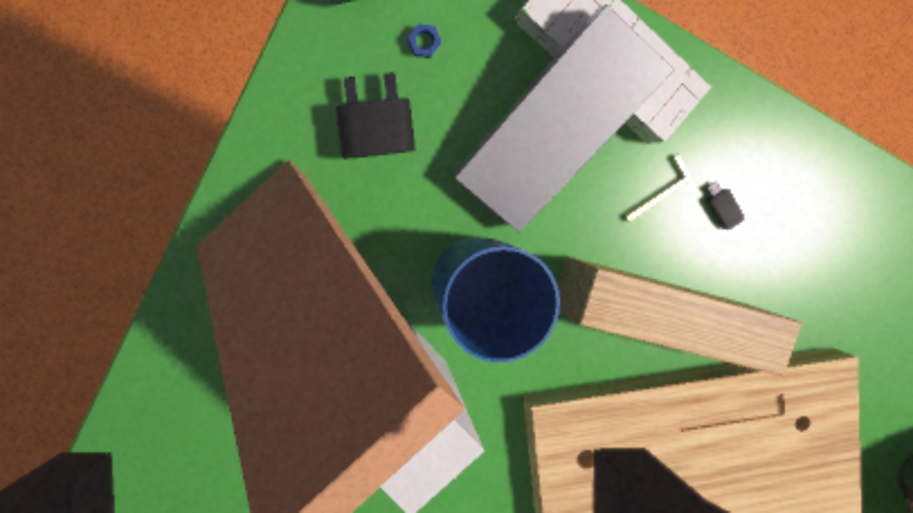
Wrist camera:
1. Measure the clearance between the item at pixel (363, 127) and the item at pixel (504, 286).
58 mm
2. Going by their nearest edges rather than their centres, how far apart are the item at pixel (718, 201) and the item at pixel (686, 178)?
9 mm
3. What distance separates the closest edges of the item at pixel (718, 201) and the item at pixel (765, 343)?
39 mm
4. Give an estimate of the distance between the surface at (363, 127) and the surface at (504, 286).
126 mm
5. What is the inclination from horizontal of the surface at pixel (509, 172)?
14°
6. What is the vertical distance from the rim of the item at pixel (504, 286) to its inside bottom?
66 mm
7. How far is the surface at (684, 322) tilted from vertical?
90°
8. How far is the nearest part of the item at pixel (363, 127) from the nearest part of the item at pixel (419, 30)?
16 mm
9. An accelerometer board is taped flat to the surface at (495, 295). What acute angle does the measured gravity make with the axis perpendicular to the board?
1°
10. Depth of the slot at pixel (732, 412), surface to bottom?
3 mm
